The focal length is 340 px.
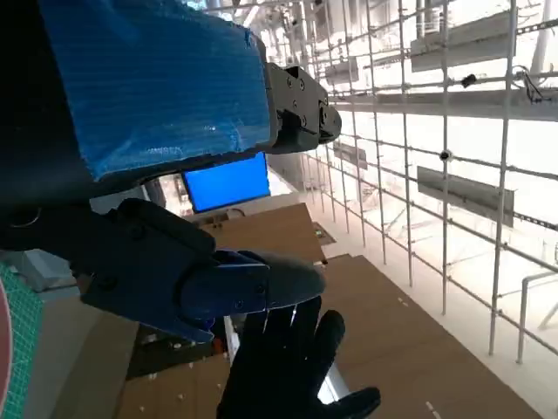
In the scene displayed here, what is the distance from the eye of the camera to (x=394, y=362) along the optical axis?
2.24 metres

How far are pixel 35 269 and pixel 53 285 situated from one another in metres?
0.07

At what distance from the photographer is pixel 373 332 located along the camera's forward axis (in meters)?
2.50

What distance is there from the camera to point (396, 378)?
2.13 m

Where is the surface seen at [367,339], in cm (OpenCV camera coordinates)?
(64.4, 91.4, 244.7)

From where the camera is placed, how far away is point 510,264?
2734 mm

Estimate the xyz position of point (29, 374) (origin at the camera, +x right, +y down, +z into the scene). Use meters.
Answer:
(-0.314, 0.205, 0.427)

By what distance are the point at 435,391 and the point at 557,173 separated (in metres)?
1.63

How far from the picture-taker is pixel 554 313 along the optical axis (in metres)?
2.48

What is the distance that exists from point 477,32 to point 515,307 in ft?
6.79

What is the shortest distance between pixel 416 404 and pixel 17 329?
214.3 cm

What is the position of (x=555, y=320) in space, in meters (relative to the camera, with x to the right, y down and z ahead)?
(2.048, 0.803, 2.496)

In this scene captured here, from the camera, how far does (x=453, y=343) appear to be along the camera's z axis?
2333 mm

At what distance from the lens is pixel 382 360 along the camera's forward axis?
2.26 meters

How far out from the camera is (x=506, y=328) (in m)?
2.63

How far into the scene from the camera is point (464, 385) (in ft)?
6.71

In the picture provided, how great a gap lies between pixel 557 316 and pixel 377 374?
1491 millimetres
